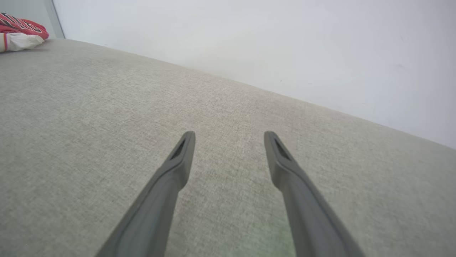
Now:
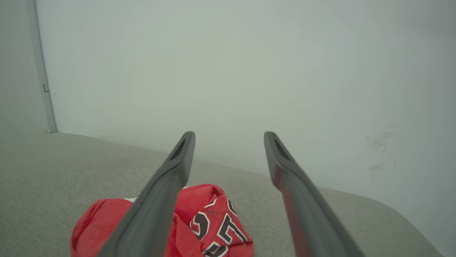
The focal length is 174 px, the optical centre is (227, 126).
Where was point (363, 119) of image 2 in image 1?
out of view
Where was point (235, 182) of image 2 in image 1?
[266, 102]
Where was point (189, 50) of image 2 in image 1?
out of view
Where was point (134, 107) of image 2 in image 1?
[140, 10]
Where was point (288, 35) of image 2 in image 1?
out of view
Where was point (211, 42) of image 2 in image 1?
out of view
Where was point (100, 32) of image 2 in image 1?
out of view
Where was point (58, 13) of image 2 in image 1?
out of view
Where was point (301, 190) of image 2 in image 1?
on the gripper
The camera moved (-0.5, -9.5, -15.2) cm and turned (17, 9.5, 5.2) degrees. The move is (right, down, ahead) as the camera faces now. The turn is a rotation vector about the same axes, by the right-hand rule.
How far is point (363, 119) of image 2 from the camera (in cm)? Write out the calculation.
In image 1: out of view, so can't triangulate
Depth ≈ 53.9 cm
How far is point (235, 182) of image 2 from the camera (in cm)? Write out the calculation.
In image 1: (266, 102)
Lens distortion: small
Without the rotation = (266, 102) rotated by (-17, -9.5, -5.2) degrees = (236, 152)
Parallax in y = 152 − 182 = -30 px
Pixels from centre = 152 − 126 = 26 px
Depth = (focal length × move down − pixels from centre × move ahead) ÷ parallax = (174 × (-9.5) − 26 × (-15.2)) ÷ (-30) = (-1653 − (-395.2)) ÷ (-30) = -1257.8 ÷ (-30) = 41.9 cm
